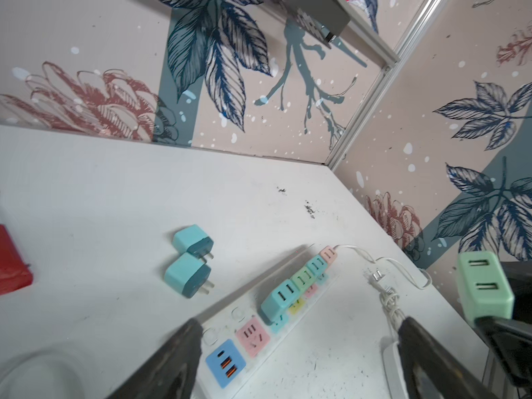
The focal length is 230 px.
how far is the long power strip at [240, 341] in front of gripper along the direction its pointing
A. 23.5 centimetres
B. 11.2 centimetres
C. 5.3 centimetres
B
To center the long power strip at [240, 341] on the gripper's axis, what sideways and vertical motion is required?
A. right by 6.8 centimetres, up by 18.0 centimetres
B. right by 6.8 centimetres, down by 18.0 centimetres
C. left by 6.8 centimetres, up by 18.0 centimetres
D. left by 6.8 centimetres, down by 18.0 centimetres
D
